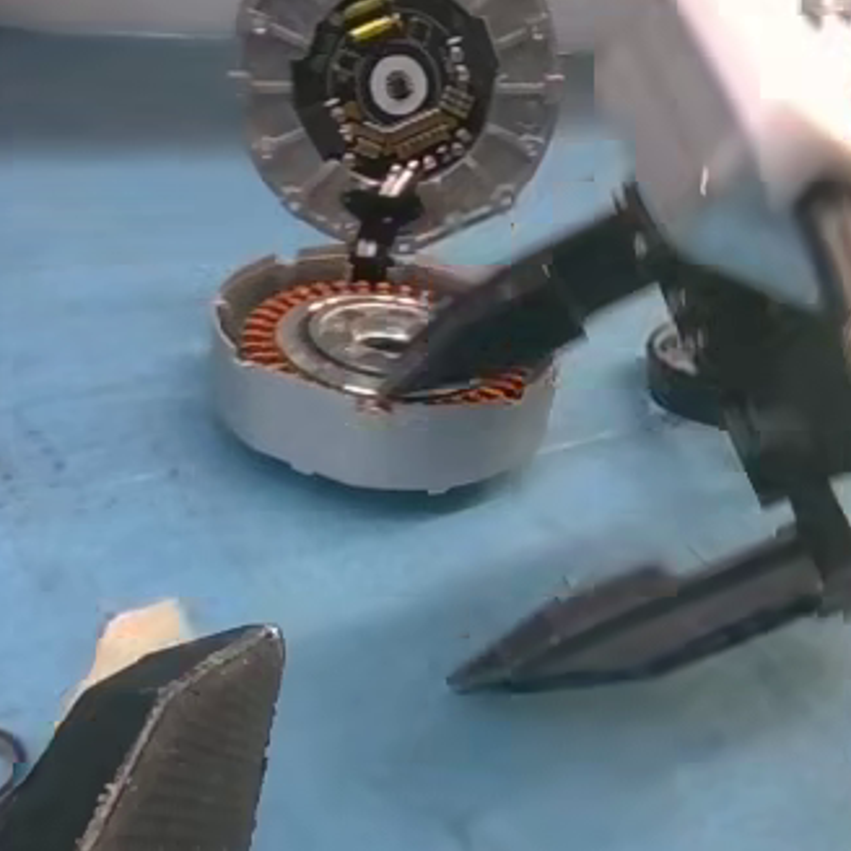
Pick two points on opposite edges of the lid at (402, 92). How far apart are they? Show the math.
True size: about 8.7 cm
Edge pixels: (242, 92), (559, 92)
Apparent size = 559 - 242 = 317 px
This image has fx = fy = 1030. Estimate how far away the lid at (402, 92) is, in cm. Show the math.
Distance = focal length * true size / apparent size = 1030 * 8.7 / 317 = 28.3 cm
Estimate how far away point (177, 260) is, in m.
0.36
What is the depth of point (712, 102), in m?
0.14
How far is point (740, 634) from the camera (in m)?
0.20
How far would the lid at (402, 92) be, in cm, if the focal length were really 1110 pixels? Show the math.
Distance = focal length * true size / apparent size = 1110 * 8.7 / 317 = 30.5 cm
